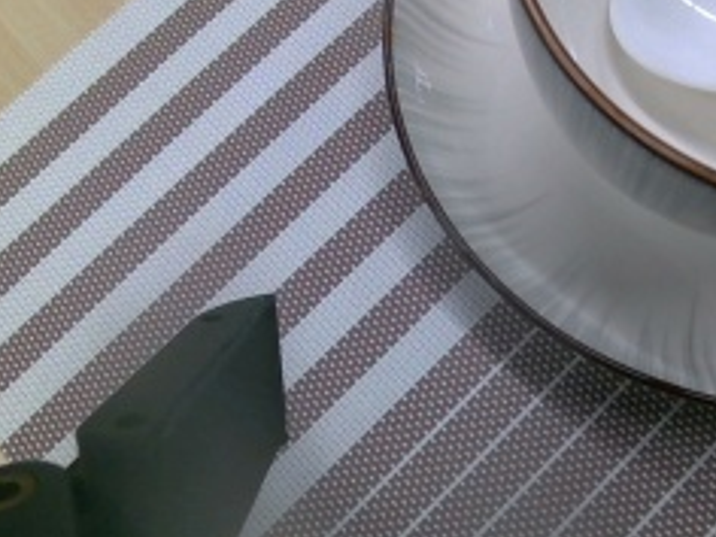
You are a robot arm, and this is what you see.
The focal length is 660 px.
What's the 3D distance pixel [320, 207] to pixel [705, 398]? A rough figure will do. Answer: 11 cm.
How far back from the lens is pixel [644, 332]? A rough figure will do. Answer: 14 cm.
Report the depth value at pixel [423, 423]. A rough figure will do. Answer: 17 cm.
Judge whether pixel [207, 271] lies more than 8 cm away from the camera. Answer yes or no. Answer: Yes.
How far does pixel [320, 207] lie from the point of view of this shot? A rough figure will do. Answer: 19 cm.
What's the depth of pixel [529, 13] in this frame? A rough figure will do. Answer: 10 cm.
